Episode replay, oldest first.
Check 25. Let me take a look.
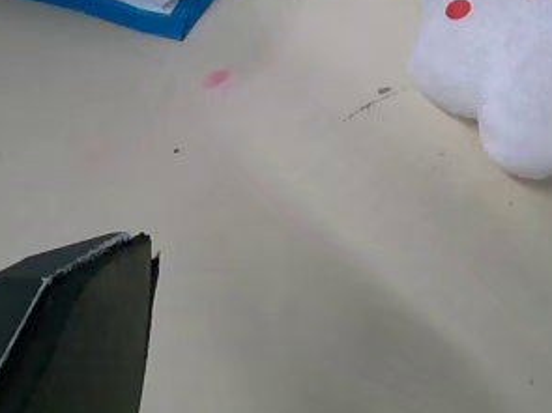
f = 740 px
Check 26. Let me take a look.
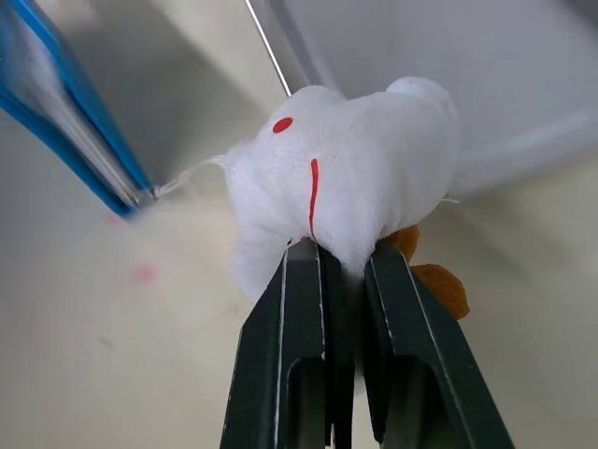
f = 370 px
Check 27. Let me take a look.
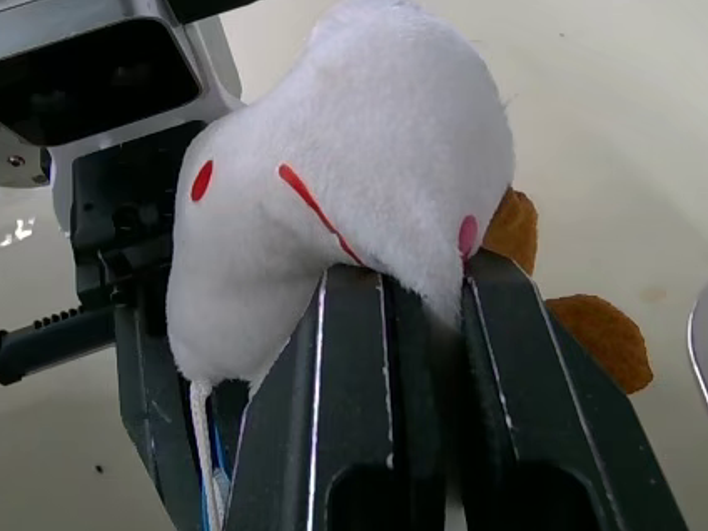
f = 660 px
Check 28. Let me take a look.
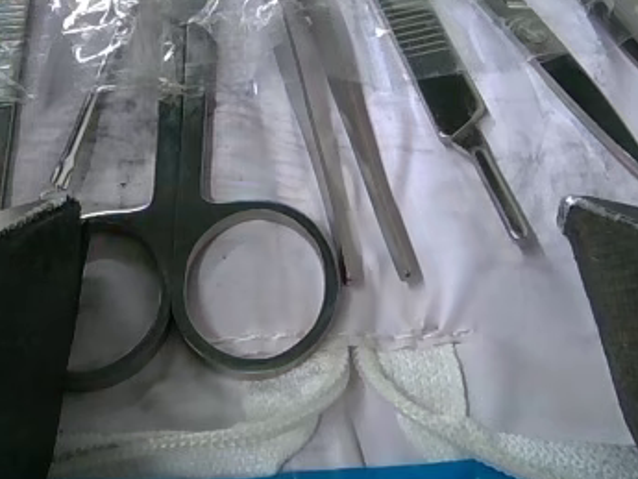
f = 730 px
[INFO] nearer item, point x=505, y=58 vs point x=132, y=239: point x=132, y=239
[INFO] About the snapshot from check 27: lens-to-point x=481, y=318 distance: 2.8 inches
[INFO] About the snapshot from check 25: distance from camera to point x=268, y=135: 8.4 inches
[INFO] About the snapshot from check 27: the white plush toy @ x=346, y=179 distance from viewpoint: 3.3 inches
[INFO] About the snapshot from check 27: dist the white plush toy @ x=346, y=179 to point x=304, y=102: 0.6 inches
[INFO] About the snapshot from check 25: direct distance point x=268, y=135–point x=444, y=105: 2.0 inches
